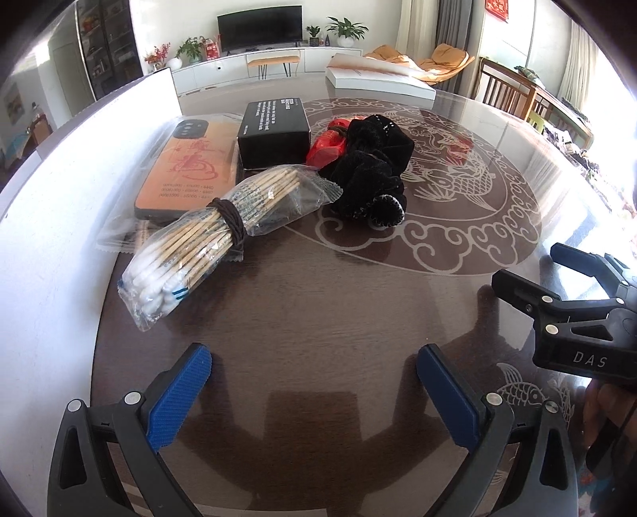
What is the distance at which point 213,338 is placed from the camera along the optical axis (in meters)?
0.118

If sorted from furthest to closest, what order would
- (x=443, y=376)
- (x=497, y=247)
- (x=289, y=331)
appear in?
(x=497, y=247)
(x=289, y=331)
(x=443, y=376)

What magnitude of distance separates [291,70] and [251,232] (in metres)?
2.770

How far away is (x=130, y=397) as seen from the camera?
6.0cm

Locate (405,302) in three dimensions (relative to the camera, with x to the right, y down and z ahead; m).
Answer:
(0.052, 0.015, 0.129)

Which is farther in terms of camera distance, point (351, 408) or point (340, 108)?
point (340, 108)

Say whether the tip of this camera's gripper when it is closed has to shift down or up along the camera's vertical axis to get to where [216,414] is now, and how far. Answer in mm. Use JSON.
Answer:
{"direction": "down", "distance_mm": 31}

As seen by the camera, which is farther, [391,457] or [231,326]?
[231,326]

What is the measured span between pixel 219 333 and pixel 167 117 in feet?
0.879

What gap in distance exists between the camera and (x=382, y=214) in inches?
5.71

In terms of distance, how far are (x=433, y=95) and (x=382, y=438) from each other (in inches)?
21.41

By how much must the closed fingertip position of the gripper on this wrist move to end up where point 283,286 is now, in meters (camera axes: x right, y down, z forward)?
(-0.016, -0.029, 0.004)

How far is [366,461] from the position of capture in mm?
86

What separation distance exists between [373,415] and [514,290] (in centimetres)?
10.8

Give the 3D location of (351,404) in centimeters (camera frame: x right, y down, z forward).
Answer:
(1.8, 5.9, 10.1)

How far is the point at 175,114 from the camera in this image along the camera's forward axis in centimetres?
22.9

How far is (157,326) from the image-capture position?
0.121m

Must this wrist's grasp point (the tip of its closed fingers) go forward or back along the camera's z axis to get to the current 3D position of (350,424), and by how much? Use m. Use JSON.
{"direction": "back", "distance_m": 0.034}

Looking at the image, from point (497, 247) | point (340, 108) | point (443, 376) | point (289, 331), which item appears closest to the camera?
point (443, 376)

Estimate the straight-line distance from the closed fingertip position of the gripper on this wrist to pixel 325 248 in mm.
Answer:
55

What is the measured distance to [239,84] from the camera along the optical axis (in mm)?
392

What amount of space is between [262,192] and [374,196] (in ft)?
0.205

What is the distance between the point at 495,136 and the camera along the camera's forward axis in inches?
11.29

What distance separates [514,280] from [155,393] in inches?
7.24

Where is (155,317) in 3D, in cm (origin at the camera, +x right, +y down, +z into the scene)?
(-7.2, 1.9, 9.5)

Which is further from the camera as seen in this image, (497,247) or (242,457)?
(497,247)

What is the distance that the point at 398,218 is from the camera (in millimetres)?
138
